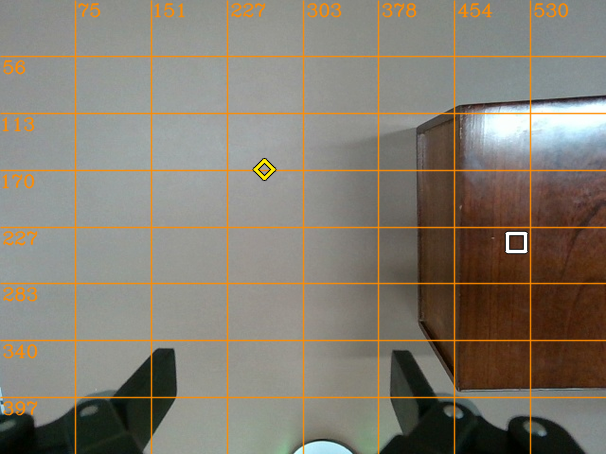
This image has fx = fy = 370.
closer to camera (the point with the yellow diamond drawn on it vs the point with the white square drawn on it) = The point with the white square drawn on it.
